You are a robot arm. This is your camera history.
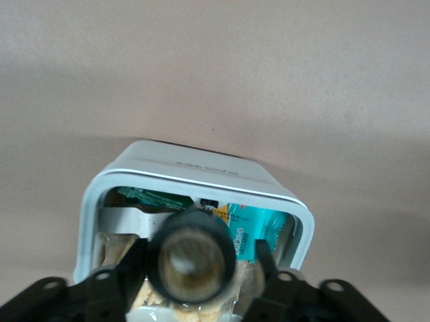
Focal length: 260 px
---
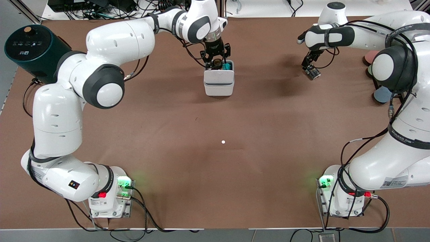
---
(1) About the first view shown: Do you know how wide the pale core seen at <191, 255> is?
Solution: 5.0 cm
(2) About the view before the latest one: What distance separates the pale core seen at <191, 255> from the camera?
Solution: 14.5 cm
